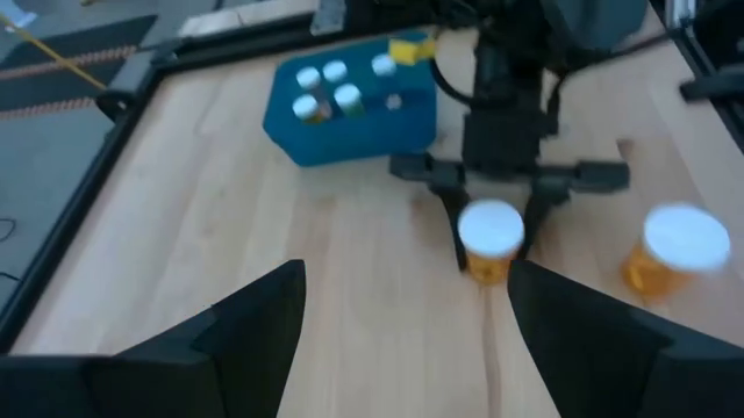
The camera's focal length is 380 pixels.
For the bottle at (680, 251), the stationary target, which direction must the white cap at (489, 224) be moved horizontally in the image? right
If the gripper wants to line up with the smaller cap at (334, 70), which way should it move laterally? left
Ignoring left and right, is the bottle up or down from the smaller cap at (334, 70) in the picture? down
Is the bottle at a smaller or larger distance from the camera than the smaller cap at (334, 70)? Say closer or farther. closer
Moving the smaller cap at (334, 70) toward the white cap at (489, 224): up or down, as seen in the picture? down
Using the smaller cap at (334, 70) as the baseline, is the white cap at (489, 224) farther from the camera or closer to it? closer
